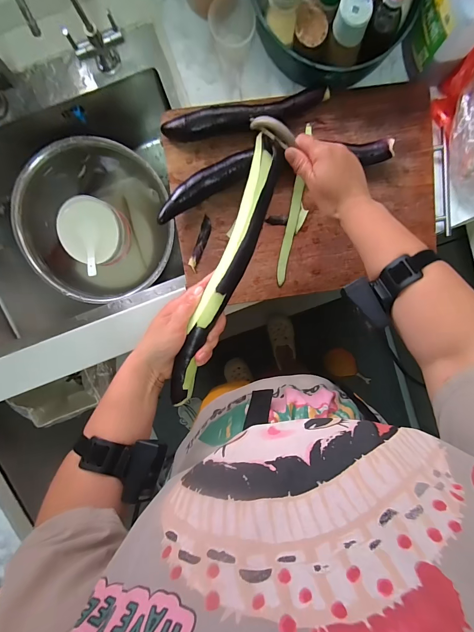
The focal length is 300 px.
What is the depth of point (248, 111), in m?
0.509
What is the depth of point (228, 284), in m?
0.384
